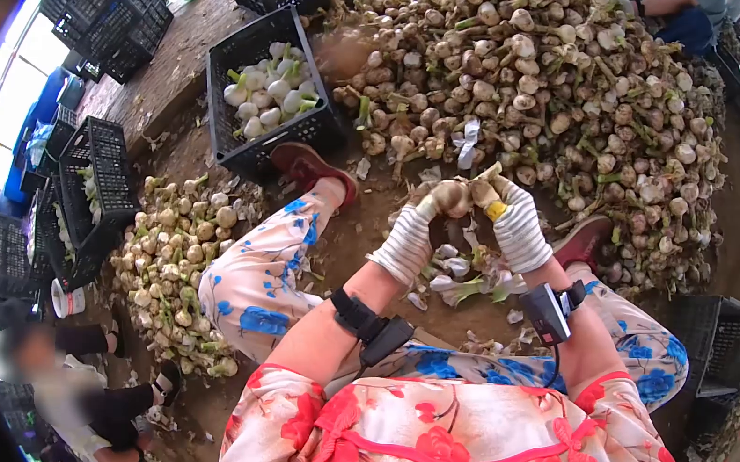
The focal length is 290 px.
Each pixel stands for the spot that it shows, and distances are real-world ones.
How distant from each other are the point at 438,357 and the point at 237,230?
2.110 ft

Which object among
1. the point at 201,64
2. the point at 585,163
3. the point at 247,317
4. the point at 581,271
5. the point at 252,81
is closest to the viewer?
the point at 247,317

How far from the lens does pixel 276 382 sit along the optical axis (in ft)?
0.841

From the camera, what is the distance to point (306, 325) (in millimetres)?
309

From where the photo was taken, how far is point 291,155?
2.091 ft

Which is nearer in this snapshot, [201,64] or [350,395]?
[350,395]

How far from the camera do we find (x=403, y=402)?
8.28 inches

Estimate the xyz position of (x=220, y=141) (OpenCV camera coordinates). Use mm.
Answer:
(-367, -213, 605)

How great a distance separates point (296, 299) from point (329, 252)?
312 mm

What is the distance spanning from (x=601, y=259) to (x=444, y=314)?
432 mm

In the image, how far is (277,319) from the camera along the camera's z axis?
0.364 metres

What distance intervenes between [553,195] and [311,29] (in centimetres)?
96.7

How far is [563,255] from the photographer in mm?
546

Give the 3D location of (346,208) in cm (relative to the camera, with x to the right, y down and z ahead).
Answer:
(-5.8, -5.5, 71.6)

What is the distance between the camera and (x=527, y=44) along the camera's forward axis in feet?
1.473

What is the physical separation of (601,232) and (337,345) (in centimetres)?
66.0

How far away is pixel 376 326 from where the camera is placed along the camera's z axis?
0.320 m

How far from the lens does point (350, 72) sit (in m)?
0.775

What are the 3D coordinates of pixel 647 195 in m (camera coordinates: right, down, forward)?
(0.610, -0.081, 0.410)

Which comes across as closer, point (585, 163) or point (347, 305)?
point (347, 305)

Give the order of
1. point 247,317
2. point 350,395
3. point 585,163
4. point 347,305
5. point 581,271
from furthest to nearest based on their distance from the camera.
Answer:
1. point 585,163
2. point 581,271
3. point 247,317
4. point 347,305
5. point 350,395

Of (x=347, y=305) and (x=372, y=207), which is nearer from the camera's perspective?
(x=347, y=305)

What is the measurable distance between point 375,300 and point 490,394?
0.540 ft
